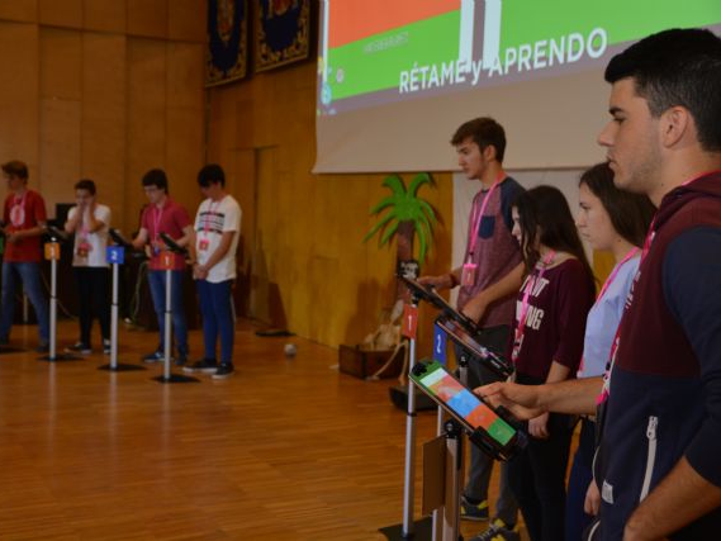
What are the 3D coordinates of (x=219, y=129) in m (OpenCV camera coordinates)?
(-1.69, -1.69, 10.20)

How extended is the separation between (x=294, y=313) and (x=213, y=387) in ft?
8.78

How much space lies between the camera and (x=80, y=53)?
9777 mm

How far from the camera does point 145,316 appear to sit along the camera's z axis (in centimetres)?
840

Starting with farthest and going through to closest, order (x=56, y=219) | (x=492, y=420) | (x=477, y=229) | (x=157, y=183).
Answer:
1. (x=56, y=219)
2. (x=157, y=183)
3. (x=477, y=229)
4. (x=492, y=420)

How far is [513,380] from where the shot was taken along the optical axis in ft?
8.69

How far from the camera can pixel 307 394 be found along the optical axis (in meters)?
5.76

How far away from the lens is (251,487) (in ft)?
12.4

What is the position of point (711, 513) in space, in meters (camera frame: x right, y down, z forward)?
(0.47, 0.32, 1.13)

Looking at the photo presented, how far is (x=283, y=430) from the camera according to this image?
15.7 ft

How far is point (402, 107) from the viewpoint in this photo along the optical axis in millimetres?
4923

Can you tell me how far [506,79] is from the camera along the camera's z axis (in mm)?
4057

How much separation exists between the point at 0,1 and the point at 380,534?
8.24 metres

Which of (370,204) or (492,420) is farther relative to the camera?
(370,204)

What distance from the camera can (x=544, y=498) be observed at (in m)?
2.45

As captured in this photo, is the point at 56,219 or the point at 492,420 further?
the point at 56,219

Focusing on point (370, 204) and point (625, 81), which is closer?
point (625, 81)

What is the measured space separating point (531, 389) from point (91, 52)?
913 centimetres

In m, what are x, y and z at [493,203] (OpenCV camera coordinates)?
(0.53, -0.27, 3.40)

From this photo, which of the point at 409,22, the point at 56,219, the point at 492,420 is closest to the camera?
the point at 492,420

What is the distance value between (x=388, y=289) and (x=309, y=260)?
4.77 feet

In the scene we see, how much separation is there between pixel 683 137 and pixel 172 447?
364 cm

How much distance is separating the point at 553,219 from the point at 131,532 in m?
1.97
